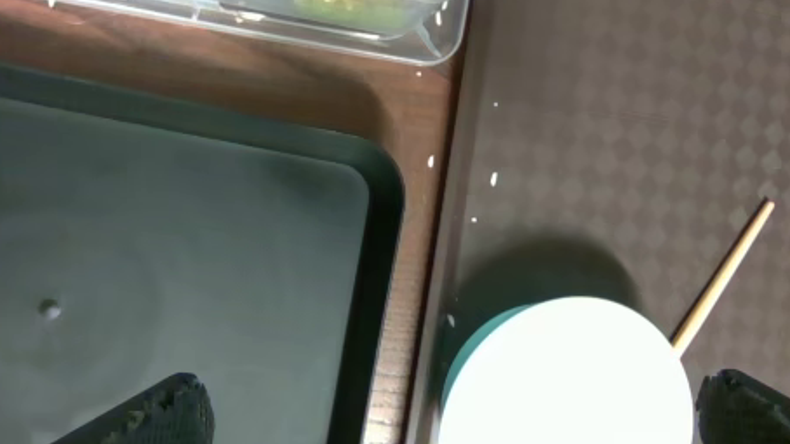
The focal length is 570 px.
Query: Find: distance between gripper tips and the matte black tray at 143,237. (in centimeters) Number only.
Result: 20.0
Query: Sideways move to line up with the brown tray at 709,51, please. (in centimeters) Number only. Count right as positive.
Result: +14.5
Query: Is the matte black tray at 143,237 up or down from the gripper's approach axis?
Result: down
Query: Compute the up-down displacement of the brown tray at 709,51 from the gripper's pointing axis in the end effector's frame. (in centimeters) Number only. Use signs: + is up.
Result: +0.9
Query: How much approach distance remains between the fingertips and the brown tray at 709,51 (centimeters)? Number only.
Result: 25.1
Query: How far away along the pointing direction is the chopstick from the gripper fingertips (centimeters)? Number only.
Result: 18.8
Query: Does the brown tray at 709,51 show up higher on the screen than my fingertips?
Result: yes
